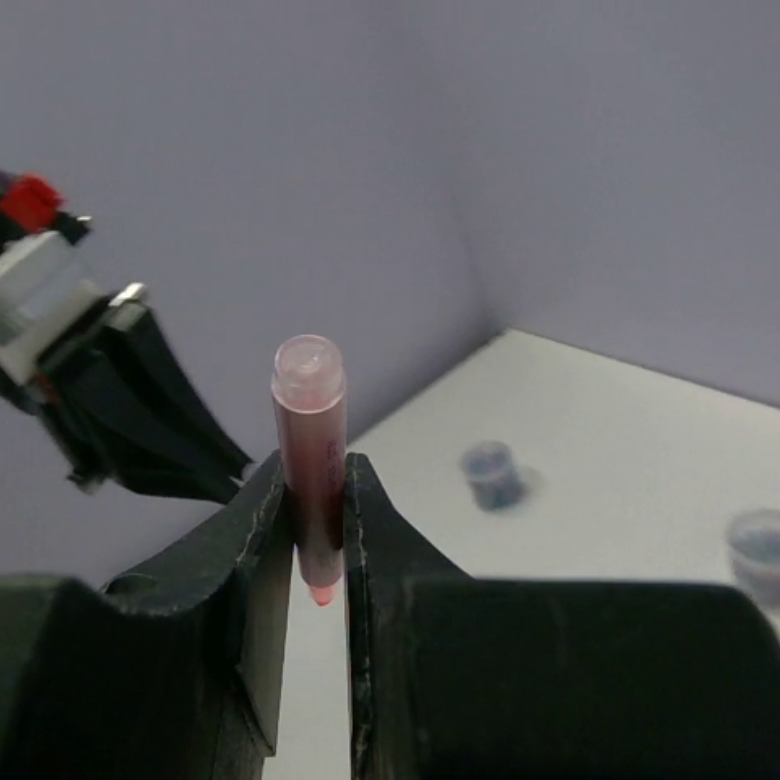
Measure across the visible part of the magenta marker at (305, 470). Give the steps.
Real size ~ 1.1 cm
Endpoints: (285, 470), (343, 470)
Size in the image = 343 - 285 = 58 px
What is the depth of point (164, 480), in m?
0.355
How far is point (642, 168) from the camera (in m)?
0.656
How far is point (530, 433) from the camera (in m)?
0.798
